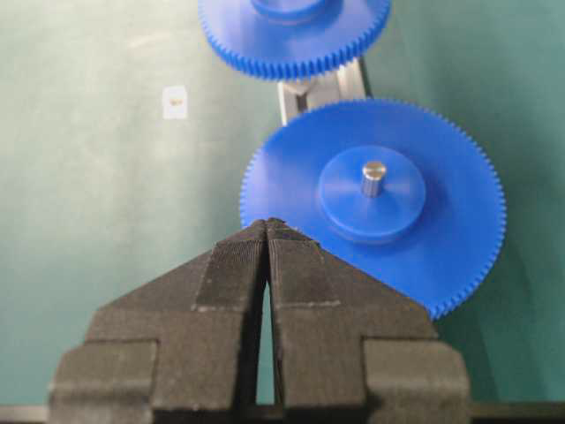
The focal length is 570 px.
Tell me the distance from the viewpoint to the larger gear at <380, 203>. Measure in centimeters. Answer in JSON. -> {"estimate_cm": 32}
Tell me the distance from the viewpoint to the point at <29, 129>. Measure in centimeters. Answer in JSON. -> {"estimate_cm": 44}
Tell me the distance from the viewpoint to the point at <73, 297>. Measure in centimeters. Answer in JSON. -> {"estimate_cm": 37}
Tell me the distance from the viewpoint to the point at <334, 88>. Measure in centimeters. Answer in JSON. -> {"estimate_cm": 42}
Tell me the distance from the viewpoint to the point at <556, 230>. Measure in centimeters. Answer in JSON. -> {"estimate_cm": 37}
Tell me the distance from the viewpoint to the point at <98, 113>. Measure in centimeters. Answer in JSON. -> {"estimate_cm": 45}
